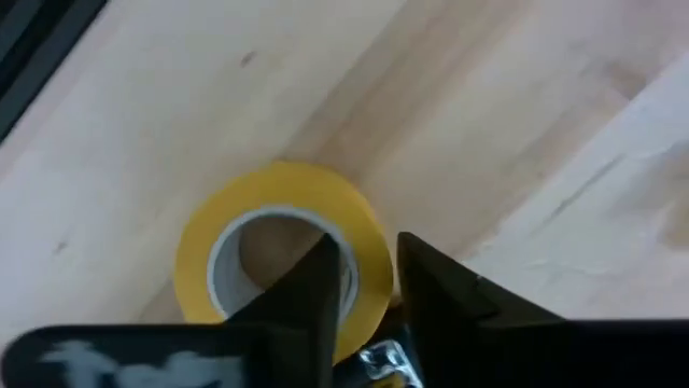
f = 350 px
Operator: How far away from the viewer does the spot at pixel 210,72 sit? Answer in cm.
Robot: Around 11.0 centimetres.
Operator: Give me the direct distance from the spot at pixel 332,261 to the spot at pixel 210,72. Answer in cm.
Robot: It comes to 7.1 centimetres.
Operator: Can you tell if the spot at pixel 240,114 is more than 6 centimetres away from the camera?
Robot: yes
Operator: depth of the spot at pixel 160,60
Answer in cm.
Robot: The spot at pixel 160,60 sits about 10.9 centimetres away.
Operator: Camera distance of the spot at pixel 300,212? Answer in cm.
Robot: Depth: 9.7 centimetres.
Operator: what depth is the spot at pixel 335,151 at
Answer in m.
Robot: About 0.114 metres from the camera.
